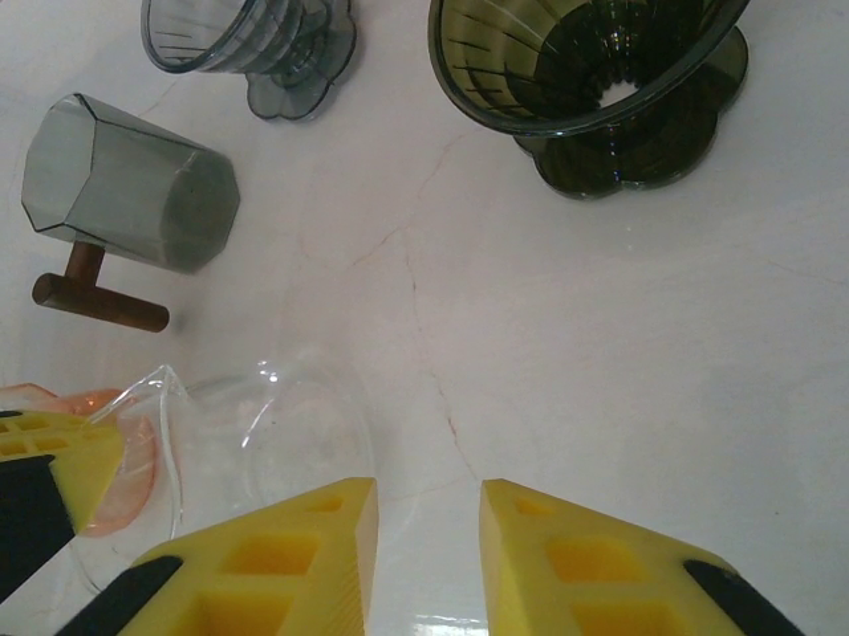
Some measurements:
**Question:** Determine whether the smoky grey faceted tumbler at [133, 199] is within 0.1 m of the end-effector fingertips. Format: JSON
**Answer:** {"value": false}

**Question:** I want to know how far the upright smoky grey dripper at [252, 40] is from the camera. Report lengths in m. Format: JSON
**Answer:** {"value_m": 0.270}

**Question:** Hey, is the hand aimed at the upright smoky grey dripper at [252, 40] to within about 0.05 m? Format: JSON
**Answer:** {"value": false}

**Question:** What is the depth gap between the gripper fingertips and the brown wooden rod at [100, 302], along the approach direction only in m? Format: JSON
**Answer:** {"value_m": 0.213}

